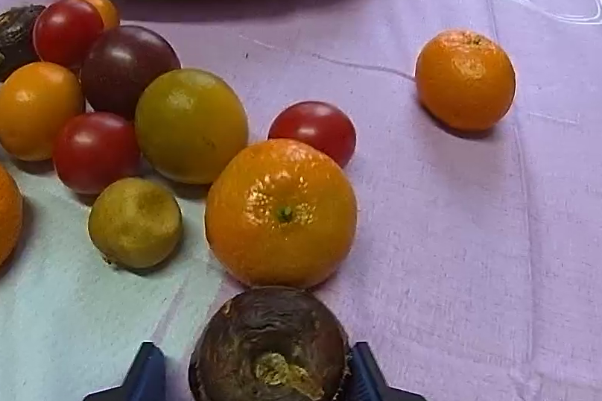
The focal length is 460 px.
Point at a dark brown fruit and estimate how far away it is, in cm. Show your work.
Position in the image: (268, 361)
Endpoints: (193, 351), (345, 381)
Span in pixels = sqrt((345 - 193)^2 + (381 - 351)^2) = 155 px
Physical span: about 3.8 cm
Depth = focal length * physical span / span in pixels = 460 * 3.8 / 155 = 11.3 cm
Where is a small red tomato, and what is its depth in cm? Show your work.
Position in the image: (314, 121)
Endpoints: (280, 113), (354, 142)
Span in pixels = sqrt((354 - 280)^2 + (142 - 113)^2) = 79 px
Physical span: about 2.7 cm
Depth = focal length * physical span / span in pixels = 460 * 2.7 / 79 = 15.7 cm
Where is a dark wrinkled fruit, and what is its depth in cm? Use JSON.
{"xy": [3, 45], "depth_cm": 18.7}
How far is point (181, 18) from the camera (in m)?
0.223
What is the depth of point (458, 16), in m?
0.239
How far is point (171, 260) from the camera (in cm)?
14.5
